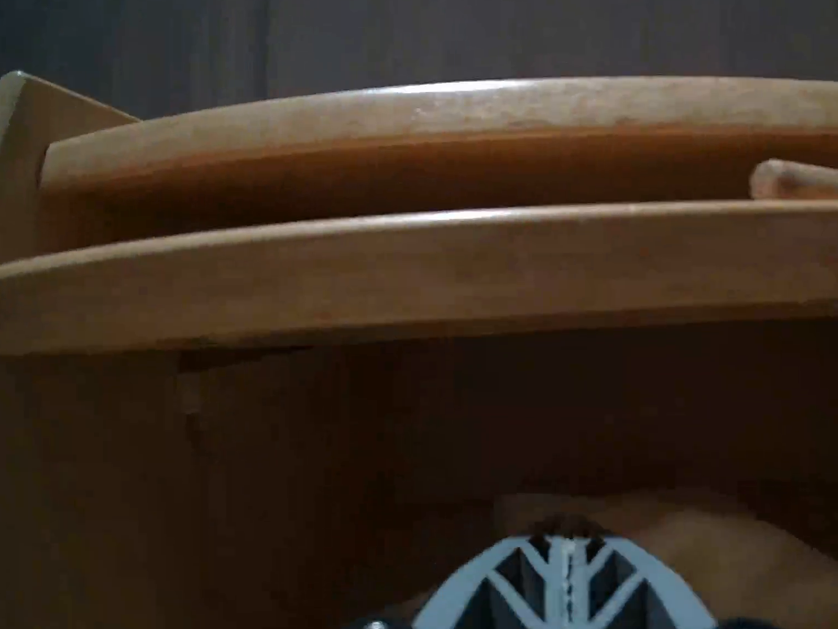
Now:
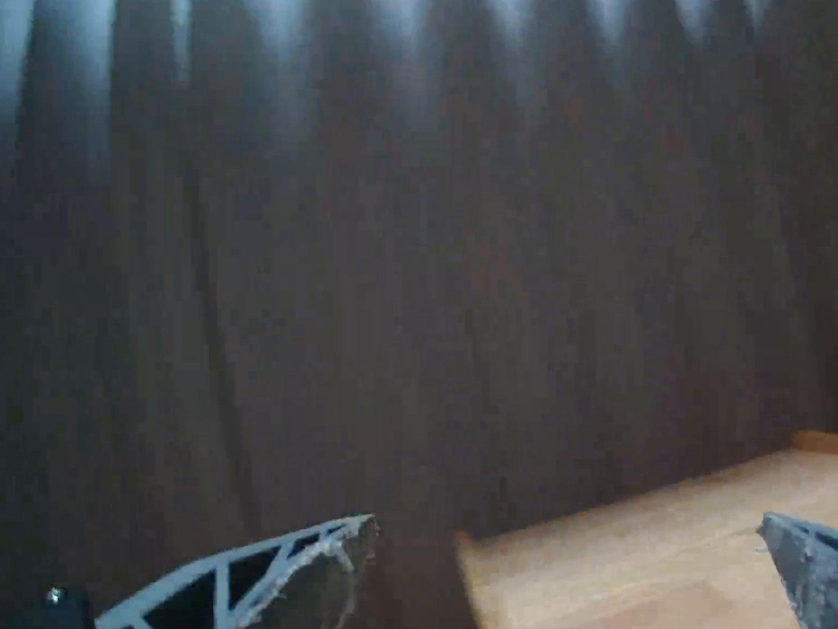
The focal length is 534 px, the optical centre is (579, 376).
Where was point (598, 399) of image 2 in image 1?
hidden
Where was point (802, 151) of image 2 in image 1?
out of view
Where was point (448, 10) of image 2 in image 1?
out of view
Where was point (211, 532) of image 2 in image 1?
hidden
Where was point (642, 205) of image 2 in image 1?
[746, 25]
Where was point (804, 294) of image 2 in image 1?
out of view
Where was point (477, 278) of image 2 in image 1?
hidden
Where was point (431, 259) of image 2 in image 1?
[490, 56]
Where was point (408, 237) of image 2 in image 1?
[470, 30]
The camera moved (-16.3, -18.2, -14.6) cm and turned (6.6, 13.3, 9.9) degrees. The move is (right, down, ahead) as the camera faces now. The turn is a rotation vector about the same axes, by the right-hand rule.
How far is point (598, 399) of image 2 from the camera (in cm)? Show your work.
Match in image 1: hidden, so can't triangulate
Depth ≈ 112.8 cm
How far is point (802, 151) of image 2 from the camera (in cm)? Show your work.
Match in image 1: out of view, so can't triangulate
Depth ≈ 129.9 cm
